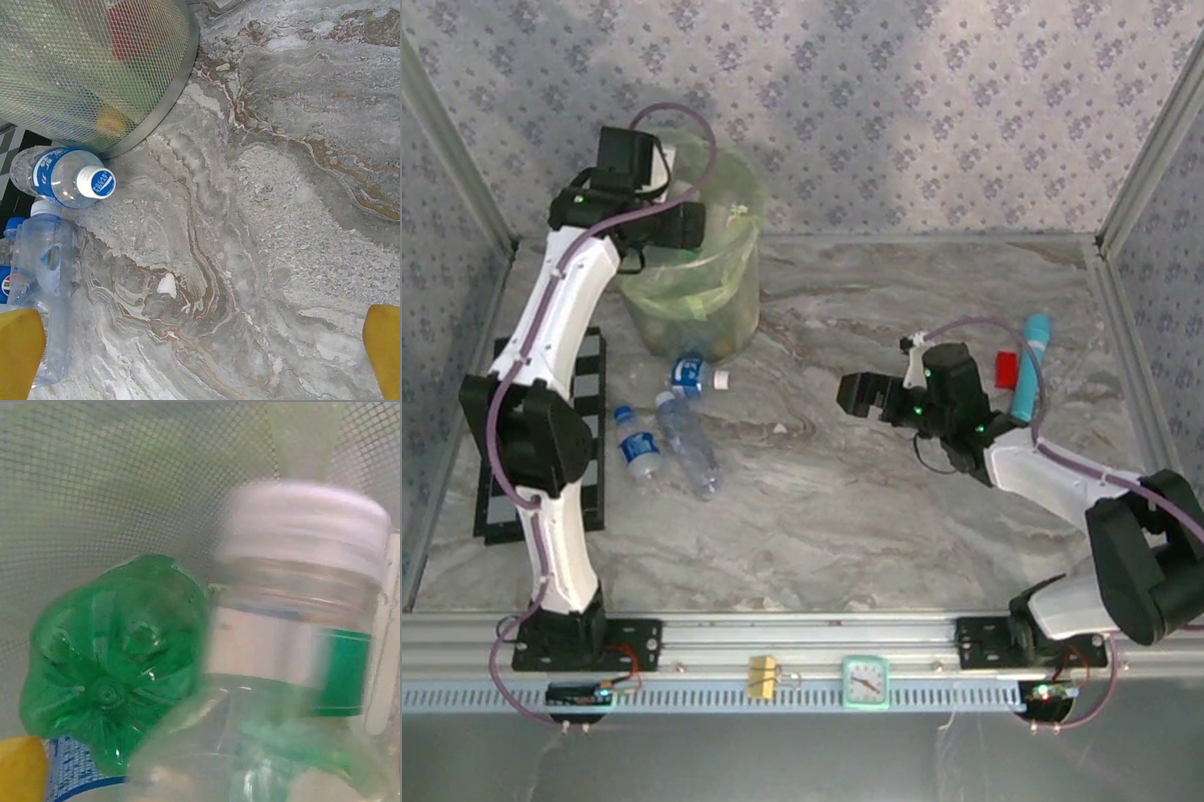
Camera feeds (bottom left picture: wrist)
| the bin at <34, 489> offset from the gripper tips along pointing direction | 4 in |
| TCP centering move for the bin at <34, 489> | left: 3 in; up: 2 in |
